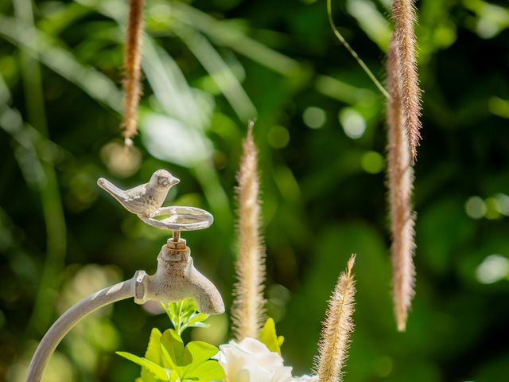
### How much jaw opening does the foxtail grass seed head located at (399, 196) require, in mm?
19

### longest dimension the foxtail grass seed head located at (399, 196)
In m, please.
0.250

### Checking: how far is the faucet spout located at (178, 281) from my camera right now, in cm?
88.6

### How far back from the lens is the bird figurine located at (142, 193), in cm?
88.4

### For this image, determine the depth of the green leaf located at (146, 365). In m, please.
0.896

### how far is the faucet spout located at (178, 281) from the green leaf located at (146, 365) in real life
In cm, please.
7.4

